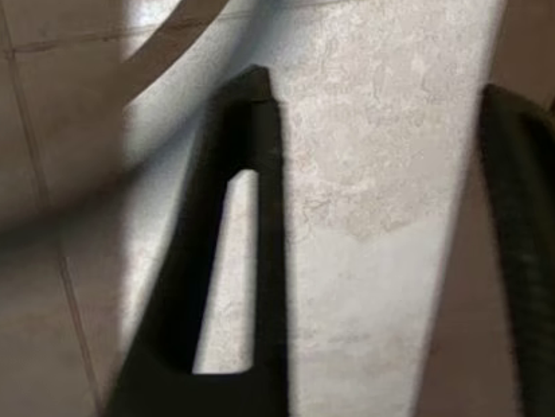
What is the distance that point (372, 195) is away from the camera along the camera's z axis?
0.38m

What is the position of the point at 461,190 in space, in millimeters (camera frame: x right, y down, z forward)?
(83, -9, 392)

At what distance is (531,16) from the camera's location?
0.33 metres

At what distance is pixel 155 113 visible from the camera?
310 mm

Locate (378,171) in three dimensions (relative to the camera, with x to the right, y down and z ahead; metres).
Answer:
(0.042, -0.016, 0.366)

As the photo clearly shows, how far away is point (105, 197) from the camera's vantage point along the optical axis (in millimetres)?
332

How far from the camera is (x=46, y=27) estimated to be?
27.5 cm

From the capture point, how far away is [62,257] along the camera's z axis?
13.66 inches

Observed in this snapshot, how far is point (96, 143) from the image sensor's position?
31.3 cm

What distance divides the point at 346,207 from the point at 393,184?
2.3 cm

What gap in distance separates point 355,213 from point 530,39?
4.12 inches

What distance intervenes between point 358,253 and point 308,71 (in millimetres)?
111

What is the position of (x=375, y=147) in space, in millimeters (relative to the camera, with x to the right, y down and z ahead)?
(40, -26, 356)

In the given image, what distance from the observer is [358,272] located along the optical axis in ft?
1.34

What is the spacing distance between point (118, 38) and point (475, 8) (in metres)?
0.13

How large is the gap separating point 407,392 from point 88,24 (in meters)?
0.30

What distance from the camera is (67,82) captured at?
0.955 feet
